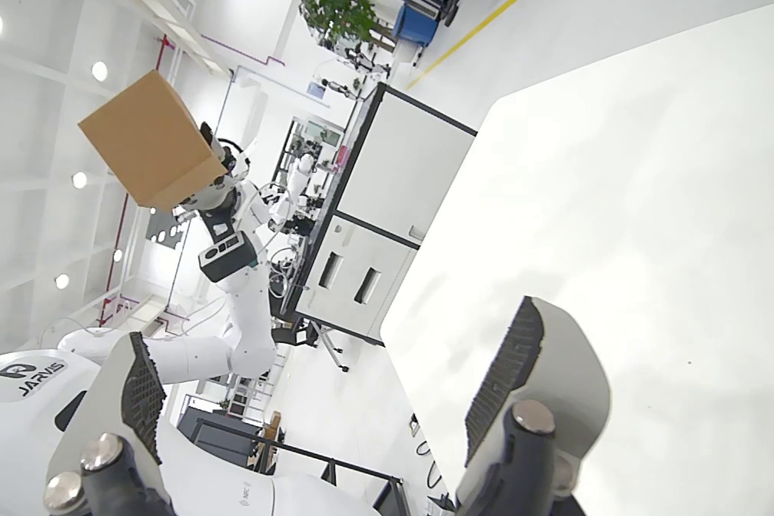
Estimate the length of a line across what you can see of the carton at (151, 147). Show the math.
True size ≈ 8.0 cm
Edge pixels: (114, 174), (192, 118)
Apparent size = sqrt((192 - 114)^2 + (174 - 118)^2) = 96 px
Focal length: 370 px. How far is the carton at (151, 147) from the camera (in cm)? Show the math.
Depth = focal length * true size / apparent size = 370 * 8.0 / 96 = 30.8 cm
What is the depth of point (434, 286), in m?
0.75
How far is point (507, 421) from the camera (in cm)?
7.8
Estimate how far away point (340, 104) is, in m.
5.92
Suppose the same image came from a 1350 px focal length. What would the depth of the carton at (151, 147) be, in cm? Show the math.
Depth = focal length * true size / apparent size = 1350 * 8.0 / 96 = 112.5 cm
